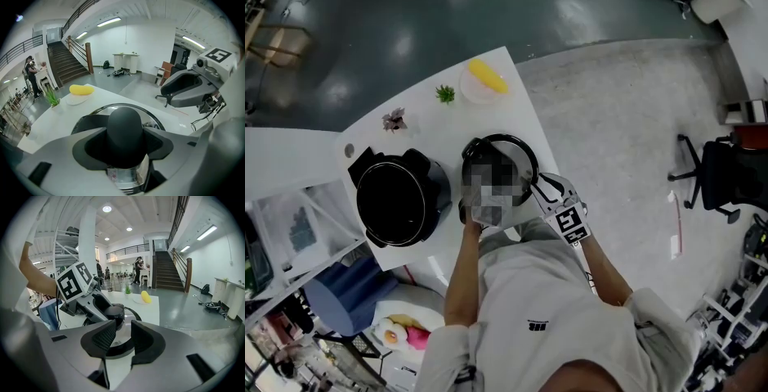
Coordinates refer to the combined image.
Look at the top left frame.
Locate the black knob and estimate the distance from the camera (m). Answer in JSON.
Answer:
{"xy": [124, 116], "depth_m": 0.105}

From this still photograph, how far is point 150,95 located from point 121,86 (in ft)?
3.021

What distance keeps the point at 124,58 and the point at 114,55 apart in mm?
513

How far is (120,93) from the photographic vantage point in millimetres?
1293

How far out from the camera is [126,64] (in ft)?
8.419

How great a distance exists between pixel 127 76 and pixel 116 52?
5.285ft

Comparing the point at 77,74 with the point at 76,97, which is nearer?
the point at 76,97

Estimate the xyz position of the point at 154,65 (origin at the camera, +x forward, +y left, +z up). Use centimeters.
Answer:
(204.5, -129.6, 136.6)

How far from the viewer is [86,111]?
20.4cm

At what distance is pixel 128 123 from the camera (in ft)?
0.323

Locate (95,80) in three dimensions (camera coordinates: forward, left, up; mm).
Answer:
(1654, 885, 571)

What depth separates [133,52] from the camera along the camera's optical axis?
2056mm

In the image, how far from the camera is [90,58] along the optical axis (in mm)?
1881

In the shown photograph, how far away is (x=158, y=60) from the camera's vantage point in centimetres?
184.7

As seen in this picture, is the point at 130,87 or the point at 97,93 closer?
the point at 97,93

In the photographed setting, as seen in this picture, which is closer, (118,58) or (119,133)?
(119,133)

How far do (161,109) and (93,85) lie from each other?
1.855m

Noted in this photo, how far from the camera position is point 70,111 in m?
0.191
